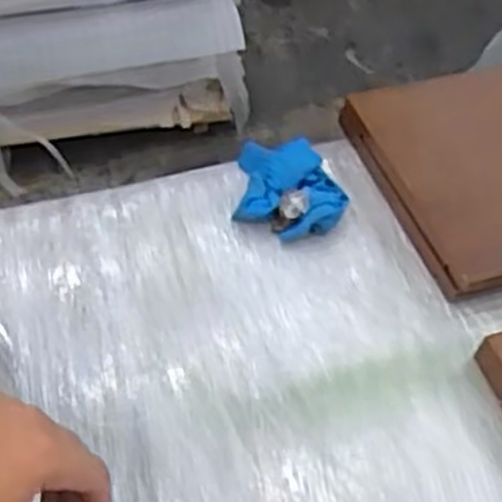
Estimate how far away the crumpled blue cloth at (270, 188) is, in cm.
112.3
